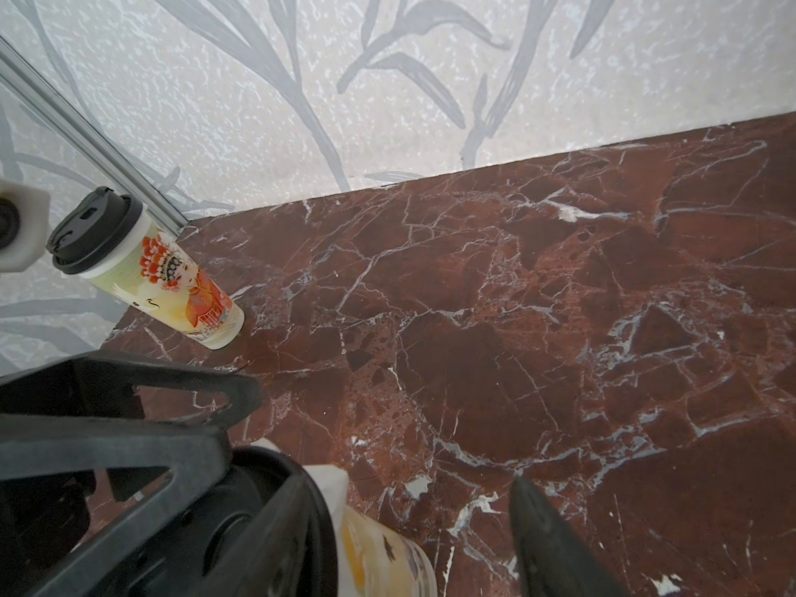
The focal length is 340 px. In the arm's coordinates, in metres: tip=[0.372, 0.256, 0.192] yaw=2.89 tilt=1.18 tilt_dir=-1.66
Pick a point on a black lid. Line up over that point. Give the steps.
Black lid: at (95, 227)
Where the gripper would land: (503, 552)
Error right in the picture: about -0.291 m
Error up in the picture: about 0.209 m
Picture right, in the arm's axes = (cos(yaw), sin(yaw)) = (cos(2.89), sin(2.89)) = (-0.969, 0.249)
Picture up, in the arm's axes = (-sin(yaw), cos(yaw)) = (-0.249, -0.969)
Move = error right * picture right + error up * picture up = -0.291 * (-0.969, 0.249) + 0.209 * (-0.249, -0.969) = (0.230, -0.275) m
New position = tip + move = (0.372, 0.256) + (0.230, -0.275) = (0.602, -0.019) m
Length of the move = sqrt(0.230^2 + (-0.275)^2) = 0.359 m
Lined up before moving (within 0.02 m)? 0.359 >= 0.02, so no
